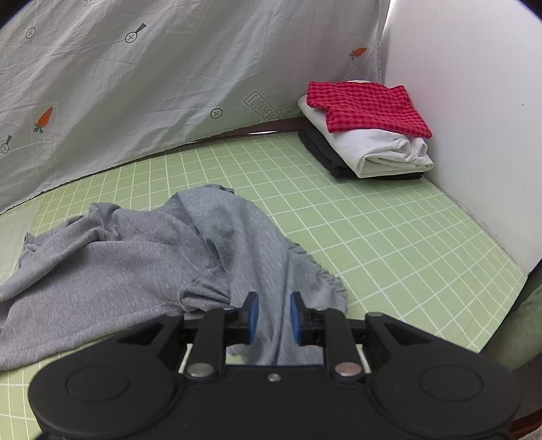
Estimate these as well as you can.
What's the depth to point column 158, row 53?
Somewhere near 38.8 cm.
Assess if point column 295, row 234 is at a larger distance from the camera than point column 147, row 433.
Yes
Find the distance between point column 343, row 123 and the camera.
44.9 cm.
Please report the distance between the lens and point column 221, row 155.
Close to 55.5 cm.
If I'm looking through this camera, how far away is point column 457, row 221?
It's about 44.0 cm away.
